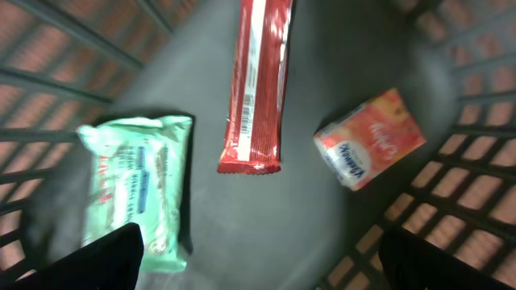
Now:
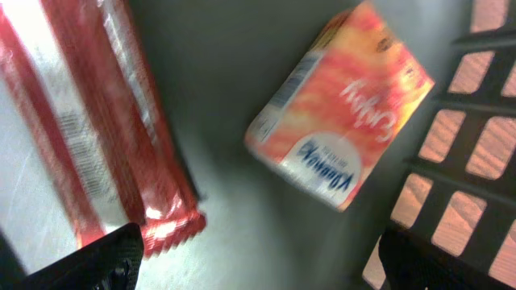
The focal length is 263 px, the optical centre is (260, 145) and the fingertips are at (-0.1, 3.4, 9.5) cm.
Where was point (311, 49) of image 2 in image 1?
[362, 104]
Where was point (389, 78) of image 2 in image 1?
[398, 129]
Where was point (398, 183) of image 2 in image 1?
[395, 196]
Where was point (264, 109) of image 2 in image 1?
[330, 124]
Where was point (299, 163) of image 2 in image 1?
[338, 153]
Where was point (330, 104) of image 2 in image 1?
[362, 130]
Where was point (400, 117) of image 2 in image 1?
[400, 150]
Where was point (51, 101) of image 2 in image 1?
[245, 87]
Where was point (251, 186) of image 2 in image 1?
[308, 164]
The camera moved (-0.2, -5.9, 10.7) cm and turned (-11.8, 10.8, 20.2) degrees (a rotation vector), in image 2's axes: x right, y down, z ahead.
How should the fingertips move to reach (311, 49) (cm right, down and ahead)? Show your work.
In image 1: (362, 104)
Lens distortion: small
Corrected for the turn = (362, 104) rotated by (11.8, -10.8, -20.2) degrees = (284, 25)
Disparity in x = 284 - 311 = -27 px
Pixels from centre = 284 - 260 = 24 px
Depth = (focal length * move right - pixels from centre * move ahead) / disparity = (263 * (-0.2) - 24 * 10.7) / (-27) = (-52.6 - 256.8) / (-27) = -309.4 / (-27) = 11.5 cm
Right of the camera = (x - centre x) * depth / focal length = (311 - 260) * 11.5 / 263 = 2.2 cm
Down from the camera = (y - centre y) * depth / focal length = (49 - 145) * 11.5 / 263 = -4.2 cm
Offset = (right, down, depth) - fingertips = (2.2, -4.2, 11.5) - (-0.1, 3.4, 9.5) = (2.3, -7.6, 2.0) cm
Is that point where the fingertips would close? no
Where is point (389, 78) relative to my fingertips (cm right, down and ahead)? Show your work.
In image 1: (398, 129)
Lens distortion: small
Corrected for the turn = (398, 129) rotated by (11.8, -10.8, -20.2) degrees = (323, 39)
Disparity in x = 323 - 389 = -66 px
Pixels from centre = 323 - 260 = 63 px
Depth = (focal length * move right - pixels from centre * move ahead) / disparity = (263 * (-0.2) - 63 * 10.7) / (-66) = (-52.6 - 674.1) / (-66) = -726.7 / (-66) = 11.0 cm
Right of the camera = (x - centre x) * depth / focal length = (389 - 260) * 11.0 / 263 = 5.4 cm
Down from the camera = (y - centre y) * depth / focal length = (78 - 145) * 11.0 / 263 = -2.8 cm
Offset = (right, down, depth) - fingertips = (5.4, -2.8, 11.0) - (-0.1, 3.4, 9.5) = (5.5, -6.2, 1.5) cm
Is that point where the fingertips would close? no
